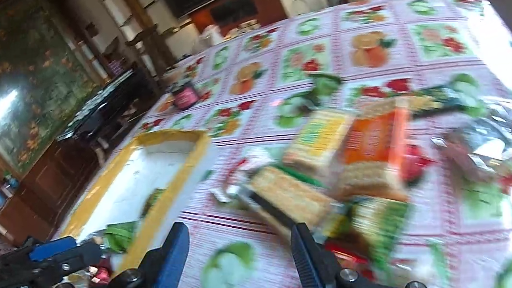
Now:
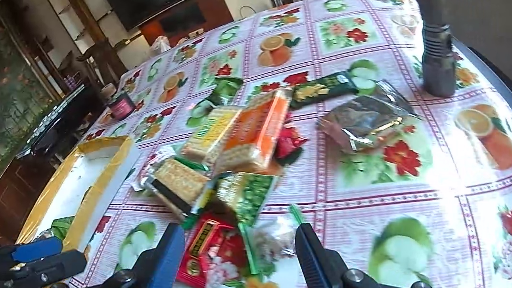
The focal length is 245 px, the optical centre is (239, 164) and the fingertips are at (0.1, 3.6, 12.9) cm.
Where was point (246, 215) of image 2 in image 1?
[381, 248]
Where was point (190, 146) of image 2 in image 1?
[296, 154]
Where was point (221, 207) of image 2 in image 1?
[354, 238]
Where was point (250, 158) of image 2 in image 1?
[385, 179]
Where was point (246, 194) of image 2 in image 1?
[385, 225]
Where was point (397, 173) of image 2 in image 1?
out of view
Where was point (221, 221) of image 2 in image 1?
[352, 254]
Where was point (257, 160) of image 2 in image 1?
[392, 183]
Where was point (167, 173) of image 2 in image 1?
[268, 185]
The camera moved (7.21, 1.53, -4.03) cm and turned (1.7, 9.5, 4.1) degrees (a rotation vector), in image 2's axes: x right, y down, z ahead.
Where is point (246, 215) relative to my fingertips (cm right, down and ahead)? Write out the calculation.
Match in image 1: (381, 248)
Lens distortion: too large to triangulate
Estimated depth ≈ 19.0 cm
Right of the camera = (x − centre x) × depth / focal length = (246 − 239) × 19.0 / 245 = 0.5 cm
Down from the camera = (y − centre y) × depth / focal length = (215 − 164) × 19.0 / 245 = 4.0 cm
From the fingertips = (right, down, depth) − fingertips = (0.5, 4.0, 19.0) − (0.1, 3.6, 12.9) = (0.4, 0.4, 6.1) cm
Between the fingers? no
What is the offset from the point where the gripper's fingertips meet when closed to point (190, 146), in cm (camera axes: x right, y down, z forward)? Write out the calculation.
Match in image 1: (296, 154)
Lens distortion: small
Without the rotation = (296, 154) rotated by (-1.7, -9.5, -4.1) degrees = (254, 159)
Disparity in x = 254 − 190 = 64 px
Pixels from centre = 254 − 239 = 15 px
Depth = (focal length × move right − pixels from centre × move ahead) / disparity = (245 × 7.21 − 15 × (-4.03)) / 64 = (1766.45 − (-60.45)) / 64 = 1826.9 / 64 = 28.5 cm
Right of the camera = (x − centre x) × depth / focal length = (190 − 239) × 28.5 / 245 = -5.7 cm
Down from the camera = (y − centre y) × depth / focal length = (146 − 164) × 28.5 / 245 = -2.1 cm
From the fingertips = (right, down, depth) − fingertips = (-5.7, -2.1, 28.5) − (0.1, 3.6, 12.9) = (-5.8, -5.7, 15.6) cm
Between the fingers? no
